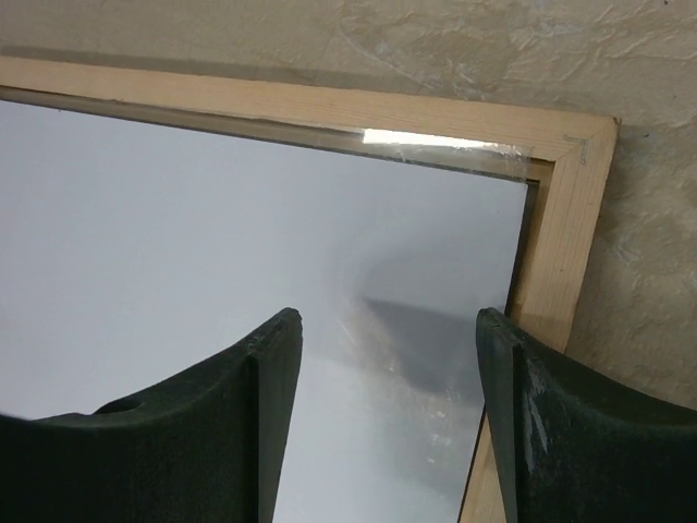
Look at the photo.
Q: quick check: the point at [664, 206] or the point at [197, 444] closer to cam?
(A) the point at [664, 206]
(B) the point at [197, 444]
A: (B) the point at [197, 444]
Q: Work out how far the point at [36, 82] is from the camera's viewpoint.
(A) 384 millimetres
(B) 156 millimetres
(C) 245 millimetres
(D) 602 millimetres
A: (C) 245 millimetres
Q: From where this photo was taken, how far away is the point at [43, 268]?
(A) 260 millimetres
(B) 186 millimetres
(C) 132 millimetres
(D) 95 millimetres
A: (A) 260 millimetres
Q: Okay, how far behind the point at [273, 109] does the point at [69, 320] sit?
(A) 74 millimetres
(B) 38 millimetres
A: (A) 74 millimetres
Q: How far from the camera would you say the point at [169, 146] is?
(A) 109 millimetres
(B) 426 millimetres
(C) 216 millimetres
(D) 840 millimetres
A: (C) 216 millimetres
Q: What's the distance between the point at [43, 268] and the point at [169, 146]?
(A) 106 millimetres
(B) 197 millimetres
A: (A) 106 millimetres
